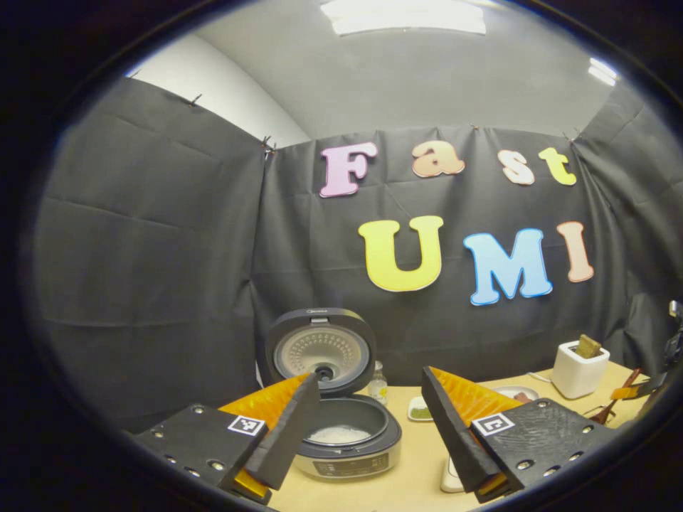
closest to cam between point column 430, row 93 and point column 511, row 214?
Point column 511, row 214

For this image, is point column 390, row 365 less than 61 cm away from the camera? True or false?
False

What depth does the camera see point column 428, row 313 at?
80.8 cm

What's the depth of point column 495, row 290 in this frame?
72.7 cm

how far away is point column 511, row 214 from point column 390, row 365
89.6 cm

